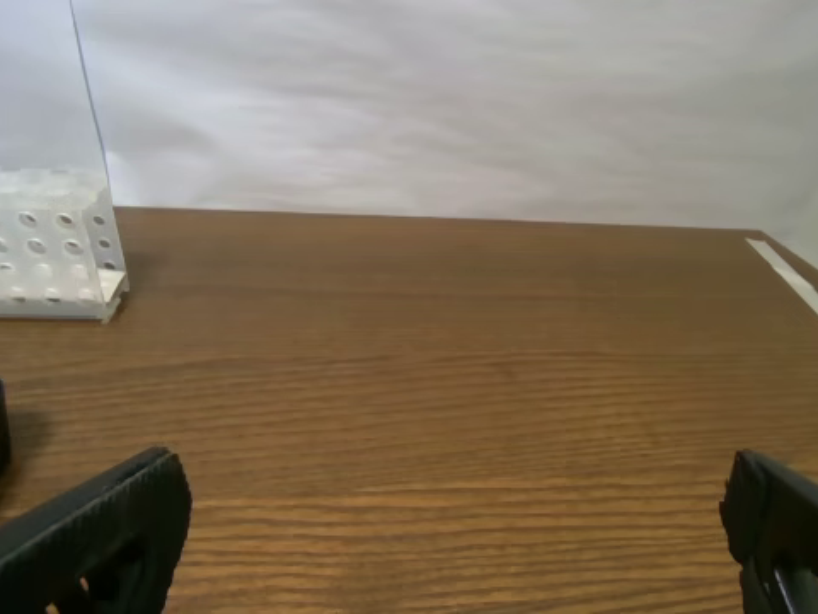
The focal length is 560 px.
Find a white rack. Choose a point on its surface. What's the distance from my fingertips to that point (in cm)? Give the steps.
Where the fingertips would meet: at (455, 484), depth ≈ 9.9 cm
White rack: at (16, 237), depth ≈ 36.9 cm
Forward = object depth − fingertip depth = 36.9 − 9.9 = 27.0 cm
Right of the fingertips ≈ -29.3 cm
Down from the fingertips ≈ -8.0 cm
Distance = √(forward² + right² + down²) = √(27.0² + (-29.3)² + (-8.0)²) = 40.6 cm
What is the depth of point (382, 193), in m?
0.619
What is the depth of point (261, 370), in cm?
38.6
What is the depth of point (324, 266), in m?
0.520
